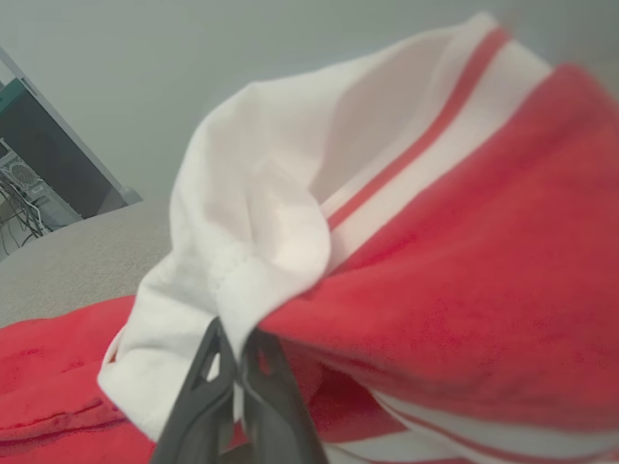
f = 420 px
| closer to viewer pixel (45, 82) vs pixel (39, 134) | pixel (45, 82) |
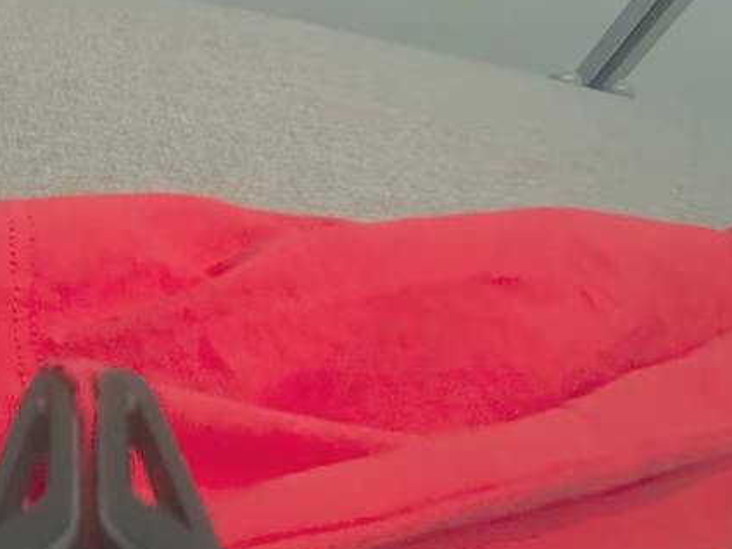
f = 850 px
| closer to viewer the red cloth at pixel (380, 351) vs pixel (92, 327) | pixel (92, 327) |
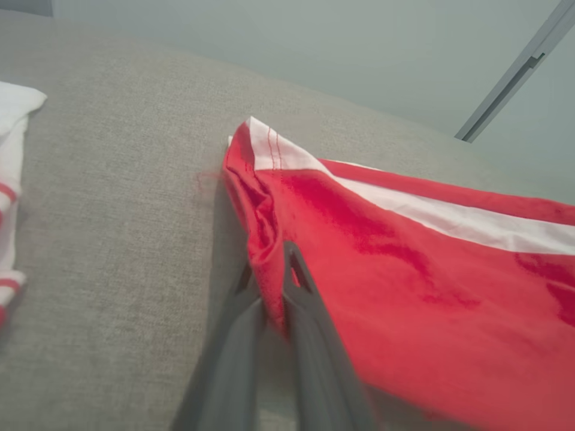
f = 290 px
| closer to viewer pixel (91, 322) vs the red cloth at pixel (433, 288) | pixel (91, 322) |
